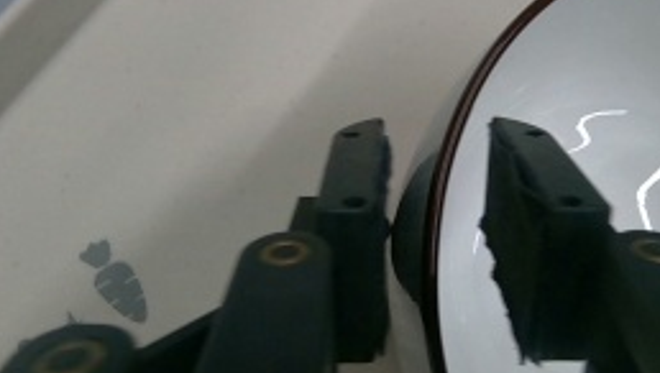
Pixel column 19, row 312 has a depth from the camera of 12.6 centimeters.
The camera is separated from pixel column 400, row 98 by 14.6 centimeters.
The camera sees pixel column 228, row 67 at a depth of 14.0 centimeters.
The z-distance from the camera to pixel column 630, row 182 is 13.0 centimeters.
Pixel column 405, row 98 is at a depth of 14.6 centimeters.
